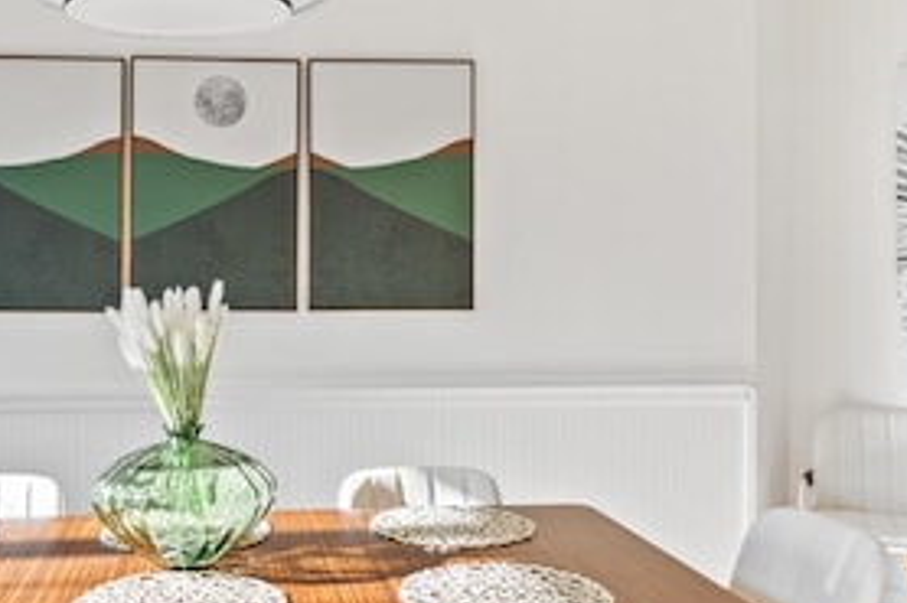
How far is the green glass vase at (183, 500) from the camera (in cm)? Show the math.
Opposite edges: (91, 498), (276, 498)
Real span: about 35.8 cm
Apparent span = 276 - 91 = 185 px
Focal length: about 1160 px
Depth = focal length * real span / apparent span = 1160 * 35.8 / 185 = 224.5 cm
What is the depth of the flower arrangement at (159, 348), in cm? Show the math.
Opposite edges: (169, 286), (169, 435)
Real span: about 29.0 cm
Apparent span = 435 - 286 = 149 px
Depth = focal length * real span / apparent span = 1160 * 29.0 / 149 = 225.8 cm
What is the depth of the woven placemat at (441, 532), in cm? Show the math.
Opposite edges: (367, 527), (537, 527)
Real span: about 38.1 cm
Apparent span = 537 - 367 = 170 px
Depth = focal length * real span / apparent span = 1160 * 38.1 / 170 = 260.0 cm
